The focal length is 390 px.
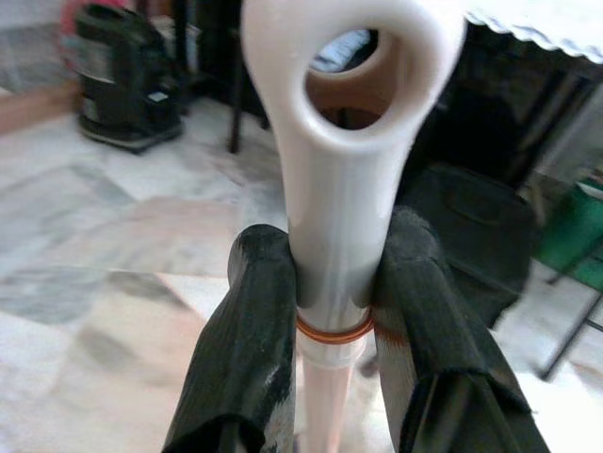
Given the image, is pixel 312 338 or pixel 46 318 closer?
pixel 312 338

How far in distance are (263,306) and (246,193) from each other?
1230mm

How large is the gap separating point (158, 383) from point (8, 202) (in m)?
0.690

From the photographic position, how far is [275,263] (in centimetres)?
8.0

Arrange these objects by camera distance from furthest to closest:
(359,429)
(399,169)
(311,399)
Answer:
(359,429) → (311,399) → (399,169)

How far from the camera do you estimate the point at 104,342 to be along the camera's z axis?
822 millimetres

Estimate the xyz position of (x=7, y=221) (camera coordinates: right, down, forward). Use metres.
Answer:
(-0.782, -0.005, 0.985)

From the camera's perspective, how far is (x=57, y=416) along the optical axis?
2.327 feet

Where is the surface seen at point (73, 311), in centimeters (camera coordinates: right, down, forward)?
(-52.9, 20.2, 85.6)

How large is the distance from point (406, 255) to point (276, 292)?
28mm

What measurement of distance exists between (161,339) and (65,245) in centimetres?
37.8

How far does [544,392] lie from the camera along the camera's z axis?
36.61 inches

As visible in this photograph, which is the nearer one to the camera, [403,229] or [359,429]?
[403,229]

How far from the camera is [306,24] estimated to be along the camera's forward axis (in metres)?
0.056

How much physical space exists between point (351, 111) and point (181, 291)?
94.8 cm

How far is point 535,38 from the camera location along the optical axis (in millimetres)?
917

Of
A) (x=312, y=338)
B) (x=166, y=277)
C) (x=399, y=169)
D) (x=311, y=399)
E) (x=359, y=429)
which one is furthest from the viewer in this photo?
(x=166, y=277)

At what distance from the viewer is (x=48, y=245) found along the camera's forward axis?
956mm

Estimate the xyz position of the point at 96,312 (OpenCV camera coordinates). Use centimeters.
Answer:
(-47.8, 20.5, 86.2)

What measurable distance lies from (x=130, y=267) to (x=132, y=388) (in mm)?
307

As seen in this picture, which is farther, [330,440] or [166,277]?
[166,277]

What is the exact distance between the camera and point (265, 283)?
74 mm

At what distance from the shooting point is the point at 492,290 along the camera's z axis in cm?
85.4
